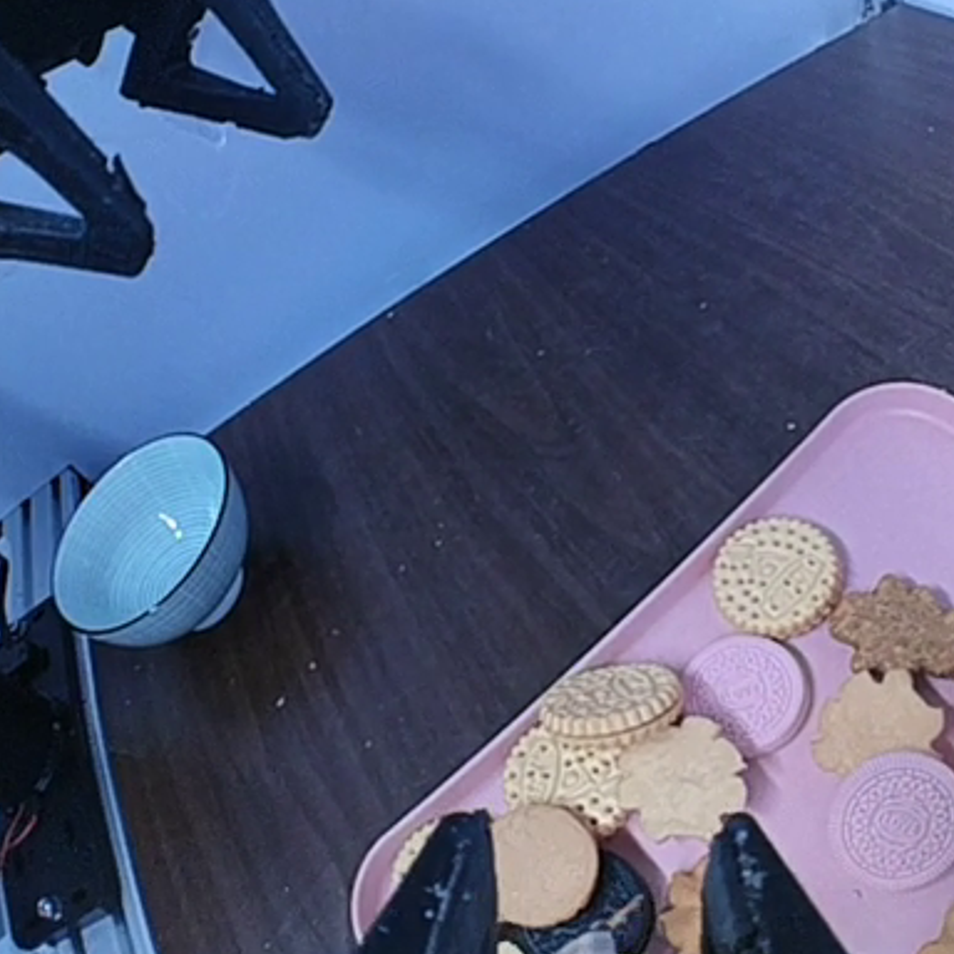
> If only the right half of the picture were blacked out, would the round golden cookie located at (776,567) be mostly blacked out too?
yes
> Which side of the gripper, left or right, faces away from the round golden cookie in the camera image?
left
